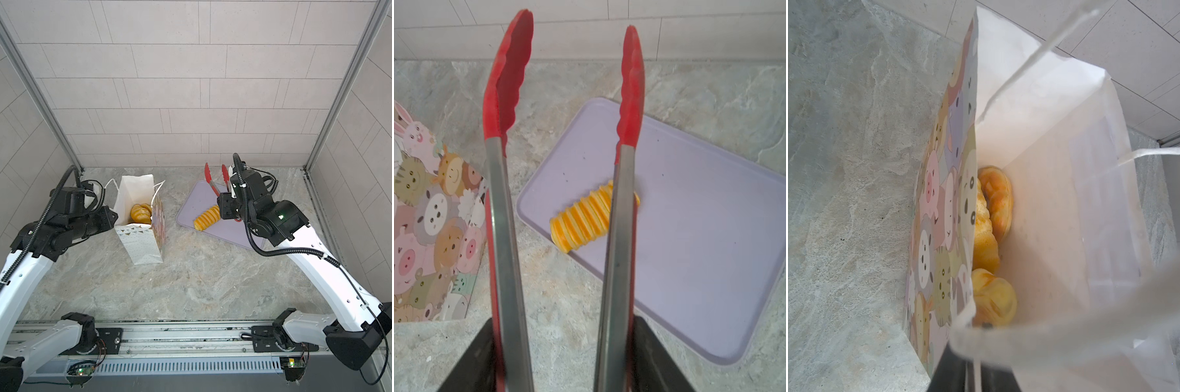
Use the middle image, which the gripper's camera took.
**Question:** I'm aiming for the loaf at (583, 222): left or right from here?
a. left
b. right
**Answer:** b

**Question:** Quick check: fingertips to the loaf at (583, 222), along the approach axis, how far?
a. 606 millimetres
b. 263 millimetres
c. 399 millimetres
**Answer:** b

